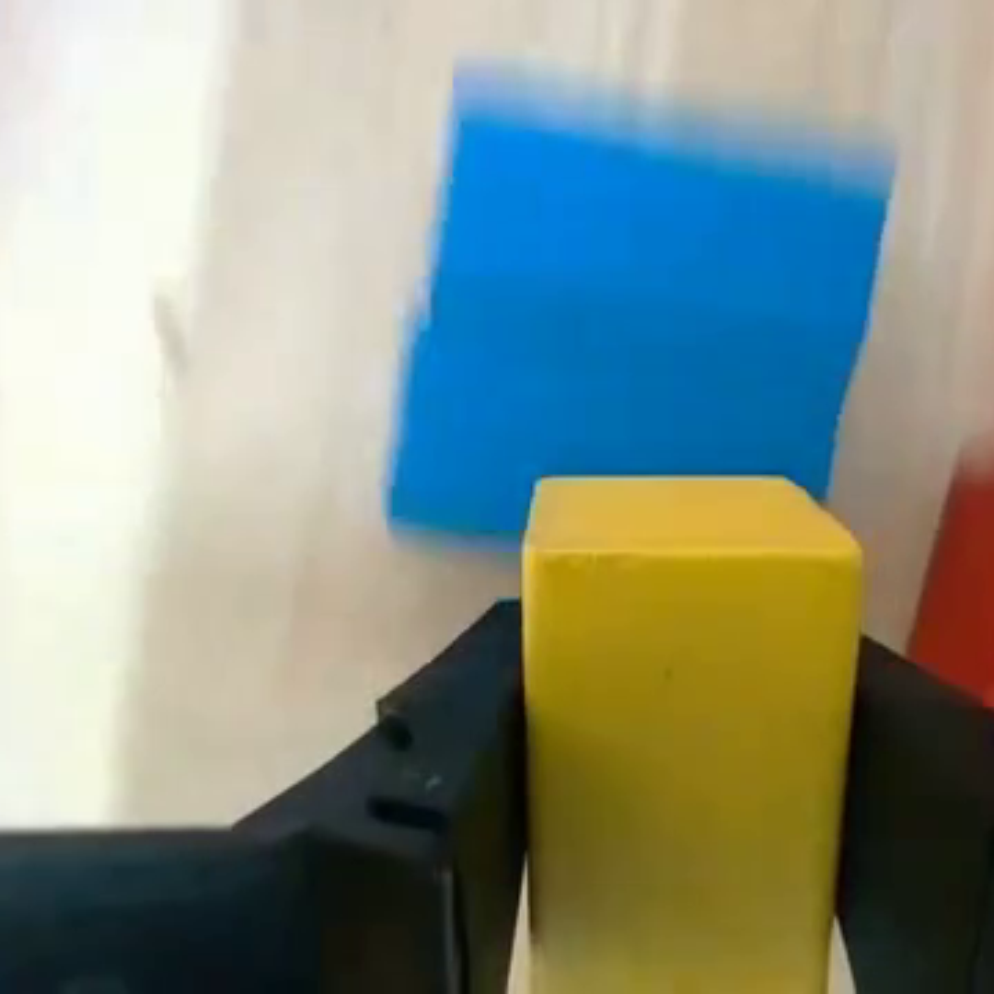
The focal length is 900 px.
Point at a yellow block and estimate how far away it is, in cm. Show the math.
Pixel: (691, 575)
Opposite edges: (528, 735), (846, 735)
Size in the image = 846 - 528 = 318 px
Actual size ≈ 2.8 cm
Distance = focal length × actual size / size in the image = 900 × 2.8 / 318 = 7.9 cm
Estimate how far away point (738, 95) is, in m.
0.148
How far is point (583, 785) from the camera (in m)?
0.078
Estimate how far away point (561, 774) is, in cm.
7.8
